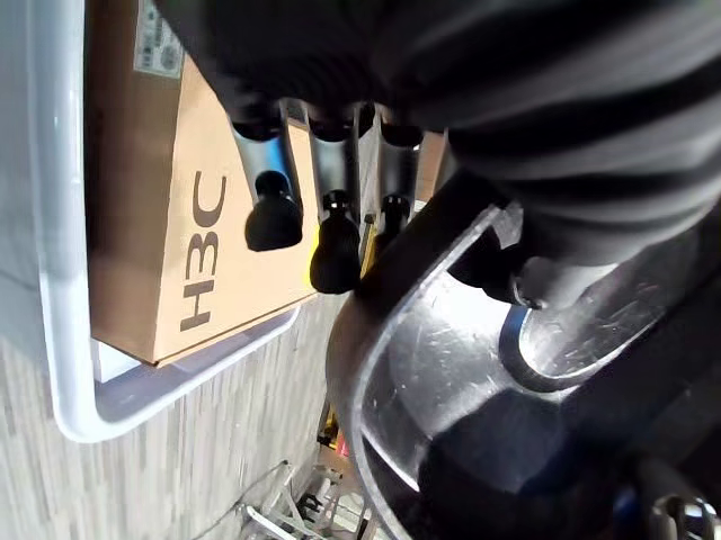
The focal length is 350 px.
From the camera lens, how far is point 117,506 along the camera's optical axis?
1.165 metres

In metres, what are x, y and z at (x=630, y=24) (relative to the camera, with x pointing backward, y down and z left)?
(-0.038, -0.029, -0.029)

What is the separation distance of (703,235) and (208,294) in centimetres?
37.6

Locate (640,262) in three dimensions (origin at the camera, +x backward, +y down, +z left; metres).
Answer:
(-0.172, -0.013, -0.133)

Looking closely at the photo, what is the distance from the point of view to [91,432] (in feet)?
1.037

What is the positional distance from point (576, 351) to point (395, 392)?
10.5cm

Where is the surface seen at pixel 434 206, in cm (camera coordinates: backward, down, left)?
(-9.7, -2.3, -1.8)

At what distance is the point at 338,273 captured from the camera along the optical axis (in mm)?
103

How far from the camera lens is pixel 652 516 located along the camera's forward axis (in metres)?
0.134

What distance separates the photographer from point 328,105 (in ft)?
0.255

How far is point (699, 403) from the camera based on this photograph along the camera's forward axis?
174 mm

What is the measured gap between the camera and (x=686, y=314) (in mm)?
181

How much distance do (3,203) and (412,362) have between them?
1.054ft

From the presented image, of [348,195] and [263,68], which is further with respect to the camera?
[348,195]

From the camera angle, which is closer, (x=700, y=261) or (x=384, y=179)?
(x=384, y=179)

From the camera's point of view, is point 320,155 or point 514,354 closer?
point 320,155

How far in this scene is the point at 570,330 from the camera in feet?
0.600

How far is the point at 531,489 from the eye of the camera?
0.581 feet

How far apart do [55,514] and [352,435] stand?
4.389ft

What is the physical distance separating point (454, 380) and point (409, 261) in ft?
0.333

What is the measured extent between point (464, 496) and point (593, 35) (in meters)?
0.183

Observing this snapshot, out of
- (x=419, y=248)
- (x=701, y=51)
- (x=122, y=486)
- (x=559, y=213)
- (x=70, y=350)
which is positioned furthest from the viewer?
(x=122, y=486)

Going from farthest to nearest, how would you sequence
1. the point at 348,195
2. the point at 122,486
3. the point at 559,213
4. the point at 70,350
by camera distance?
the point at 122,486 → the point at 70,350 → the point at 348,195 → the point at 559,213
